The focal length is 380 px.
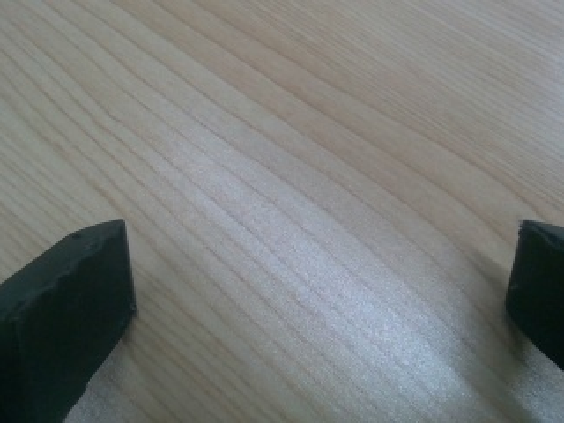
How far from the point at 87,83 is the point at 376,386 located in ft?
0.423

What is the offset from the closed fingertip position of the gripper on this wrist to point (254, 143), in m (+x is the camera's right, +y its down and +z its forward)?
(-0.018, -0.027, 0.006)

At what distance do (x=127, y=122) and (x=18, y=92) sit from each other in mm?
42

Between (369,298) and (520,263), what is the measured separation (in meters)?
0.035

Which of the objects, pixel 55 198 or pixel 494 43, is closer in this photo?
pixel 55 198

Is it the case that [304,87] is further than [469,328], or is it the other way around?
[304,87]

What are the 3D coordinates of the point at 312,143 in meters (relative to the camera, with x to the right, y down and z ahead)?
(0.010, -0.021, 0.119)

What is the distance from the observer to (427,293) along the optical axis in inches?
3.88

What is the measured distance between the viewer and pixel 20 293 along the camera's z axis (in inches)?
2.19

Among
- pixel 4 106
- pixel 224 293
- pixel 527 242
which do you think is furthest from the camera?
pixel 4 106

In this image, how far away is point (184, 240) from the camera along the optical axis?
105 millimetres

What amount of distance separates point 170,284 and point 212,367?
2.4 cm

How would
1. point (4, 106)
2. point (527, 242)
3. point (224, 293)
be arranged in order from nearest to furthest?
1. point (527, 242)
2. point (224, 293)
3. point (4, 106)

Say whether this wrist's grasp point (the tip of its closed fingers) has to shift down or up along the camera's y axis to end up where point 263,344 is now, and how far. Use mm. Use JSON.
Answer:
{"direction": "down", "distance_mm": 26}

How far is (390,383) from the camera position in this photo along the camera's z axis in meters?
0.090

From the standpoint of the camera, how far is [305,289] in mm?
99

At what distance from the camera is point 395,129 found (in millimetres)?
121

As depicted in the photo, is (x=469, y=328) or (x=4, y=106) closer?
(x=469, y=328)

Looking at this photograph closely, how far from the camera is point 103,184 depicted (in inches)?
4.46

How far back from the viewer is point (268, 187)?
0.368 ft

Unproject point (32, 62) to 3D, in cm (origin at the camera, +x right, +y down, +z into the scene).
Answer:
(-8.8, -5.3, 13.5)

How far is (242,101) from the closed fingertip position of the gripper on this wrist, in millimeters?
50

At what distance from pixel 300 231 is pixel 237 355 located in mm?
36

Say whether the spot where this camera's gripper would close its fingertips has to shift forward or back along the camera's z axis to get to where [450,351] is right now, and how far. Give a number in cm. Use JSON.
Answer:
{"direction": "back", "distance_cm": 2.0}

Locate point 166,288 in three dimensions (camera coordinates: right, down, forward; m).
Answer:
(-0.030, 0.020, 0.100)

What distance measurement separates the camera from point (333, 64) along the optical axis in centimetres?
13.3

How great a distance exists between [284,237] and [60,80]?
9.6 centimetres
